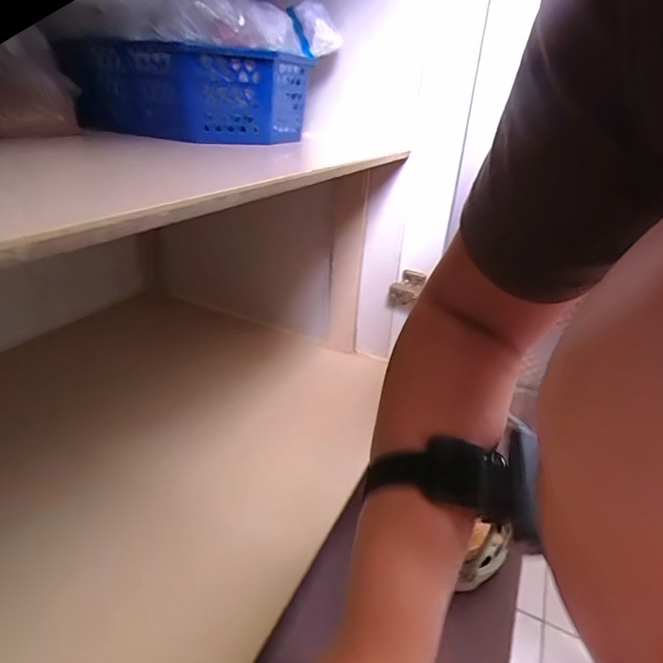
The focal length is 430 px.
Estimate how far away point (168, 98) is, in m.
0.392
